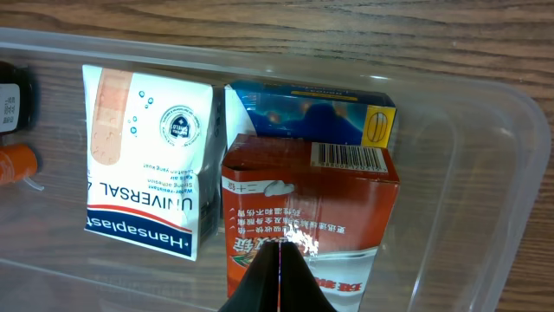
end effector approach distance the container seen at (472, 146):
3.4 in
lateral and vertical fingertip move to the container seen at (472, 146):
Right: 4.7 in / up: 0.2 in
distance, fingertips to the dark bottle seen at (16, 87):
8.9 in
